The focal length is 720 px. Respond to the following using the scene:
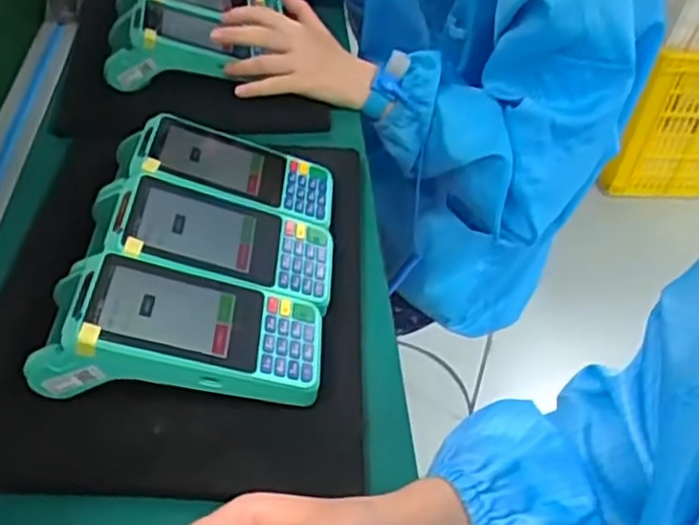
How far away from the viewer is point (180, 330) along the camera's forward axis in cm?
42.1

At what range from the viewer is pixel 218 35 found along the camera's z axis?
2.138ft

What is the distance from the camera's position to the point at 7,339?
468 millimetres

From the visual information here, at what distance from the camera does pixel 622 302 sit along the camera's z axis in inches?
81.30

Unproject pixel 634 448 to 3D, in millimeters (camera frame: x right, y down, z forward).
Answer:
(154, 102, 385)

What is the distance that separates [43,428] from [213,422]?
9.8cm

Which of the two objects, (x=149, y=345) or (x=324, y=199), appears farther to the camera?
(x=324, y=199)

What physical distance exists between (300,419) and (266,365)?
0.040 m

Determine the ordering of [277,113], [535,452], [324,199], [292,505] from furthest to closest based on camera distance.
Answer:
[277,113] > [324,199] > [535,452] > [292,505]

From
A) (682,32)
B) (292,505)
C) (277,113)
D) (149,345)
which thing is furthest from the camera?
(682,32)

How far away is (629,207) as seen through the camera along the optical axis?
5.943 feet

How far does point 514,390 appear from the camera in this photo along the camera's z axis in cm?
223.1

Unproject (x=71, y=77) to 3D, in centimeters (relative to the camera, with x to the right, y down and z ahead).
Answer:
(-25.6, -16.7, 66.8)

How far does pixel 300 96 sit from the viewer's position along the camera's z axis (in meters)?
0.679

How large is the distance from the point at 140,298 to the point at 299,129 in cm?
30.1

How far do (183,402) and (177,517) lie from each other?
70mm

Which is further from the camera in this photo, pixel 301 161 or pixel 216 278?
pixel 301 161

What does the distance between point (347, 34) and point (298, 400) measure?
584 mm

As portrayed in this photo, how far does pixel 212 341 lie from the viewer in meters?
0.423

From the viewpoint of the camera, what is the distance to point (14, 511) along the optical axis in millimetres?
376

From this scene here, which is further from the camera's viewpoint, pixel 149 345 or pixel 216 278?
pixel 216 278

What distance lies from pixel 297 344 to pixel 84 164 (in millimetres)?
288

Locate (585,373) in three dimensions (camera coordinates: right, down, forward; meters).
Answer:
(0.150, 0.072, 0.455)
